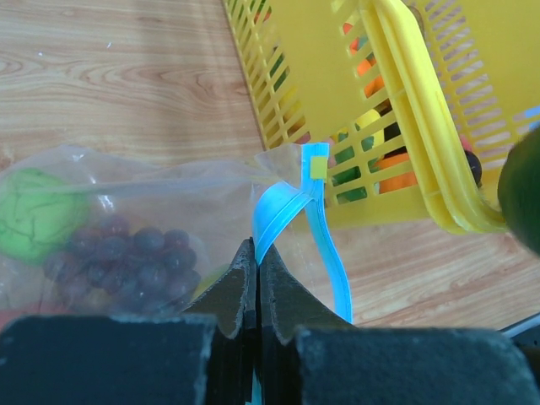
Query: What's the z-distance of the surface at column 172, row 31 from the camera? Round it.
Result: 40 cm or so.
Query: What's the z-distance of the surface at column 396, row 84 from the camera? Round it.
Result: 20 cm or so.
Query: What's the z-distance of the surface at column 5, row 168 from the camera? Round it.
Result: 30 cm or so.
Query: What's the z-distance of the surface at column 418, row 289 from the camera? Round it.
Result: 46 cm or so.
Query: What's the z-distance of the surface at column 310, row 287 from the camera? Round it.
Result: 40 cm or so.
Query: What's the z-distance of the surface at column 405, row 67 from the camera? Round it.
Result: 19 cm or so.
